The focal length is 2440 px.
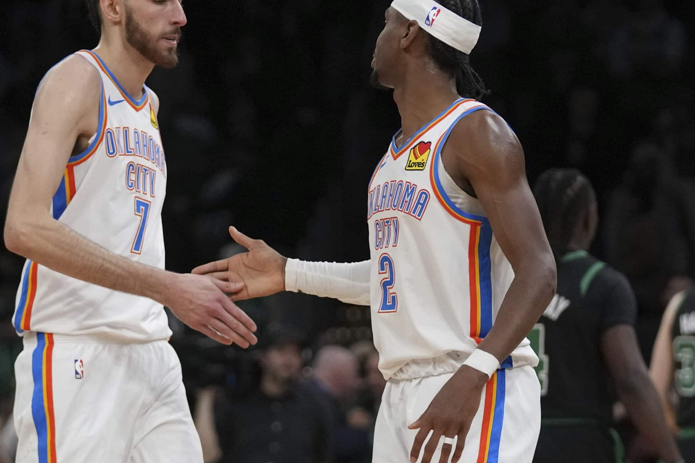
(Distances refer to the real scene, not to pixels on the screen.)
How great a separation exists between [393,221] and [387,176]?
20 centimetres

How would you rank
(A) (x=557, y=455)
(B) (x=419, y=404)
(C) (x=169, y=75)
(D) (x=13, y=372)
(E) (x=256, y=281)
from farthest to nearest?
(C) (x=169, y=75), (D) (x=13, y=372), (A) (x=557, y=455), (E) (x=256, y=281), (B) (x=419, y=404)

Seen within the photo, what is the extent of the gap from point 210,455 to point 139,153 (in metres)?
8.99

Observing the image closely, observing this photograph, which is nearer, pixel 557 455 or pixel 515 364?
pixel 515 364

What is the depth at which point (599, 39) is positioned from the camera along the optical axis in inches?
999

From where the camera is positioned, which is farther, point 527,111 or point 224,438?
point 527,111

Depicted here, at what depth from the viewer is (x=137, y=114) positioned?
851cm

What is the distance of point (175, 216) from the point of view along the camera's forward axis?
22.9m

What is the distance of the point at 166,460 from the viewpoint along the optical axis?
26.7 feet

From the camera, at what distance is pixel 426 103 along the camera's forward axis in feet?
26.4

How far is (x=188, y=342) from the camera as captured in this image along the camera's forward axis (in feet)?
60.4

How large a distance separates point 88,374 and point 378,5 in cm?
1867

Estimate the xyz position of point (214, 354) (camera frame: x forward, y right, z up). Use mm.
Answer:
(17838, -971, -898)

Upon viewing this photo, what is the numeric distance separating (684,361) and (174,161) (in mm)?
11123

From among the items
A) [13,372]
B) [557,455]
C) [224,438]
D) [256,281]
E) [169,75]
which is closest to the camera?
[256,281]

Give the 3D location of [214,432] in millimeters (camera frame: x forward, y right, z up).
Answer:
(17246, -941, -1422)

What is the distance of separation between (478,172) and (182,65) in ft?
59.8

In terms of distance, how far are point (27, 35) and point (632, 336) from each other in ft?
55.1

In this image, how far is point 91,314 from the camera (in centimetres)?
803

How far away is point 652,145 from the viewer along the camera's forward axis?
22907 mm

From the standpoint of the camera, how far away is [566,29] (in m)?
25.1

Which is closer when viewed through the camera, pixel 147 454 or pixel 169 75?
pixel 147 454

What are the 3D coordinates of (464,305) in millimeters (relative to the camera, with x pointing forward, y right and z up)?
(7529, 362, -227)
